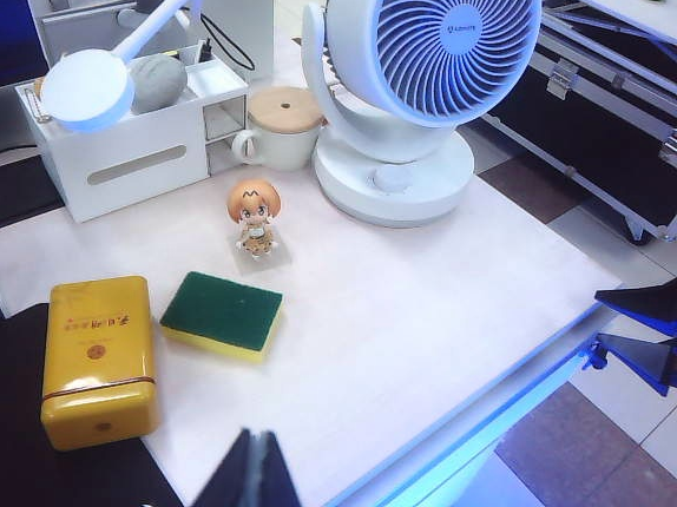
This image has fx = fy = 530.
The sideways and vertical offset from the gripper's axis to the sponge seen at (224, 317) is 3.0 inches left and 9.9 inches down.
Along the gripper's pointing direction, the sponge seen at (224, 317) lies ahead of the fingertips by 13.6 inches.
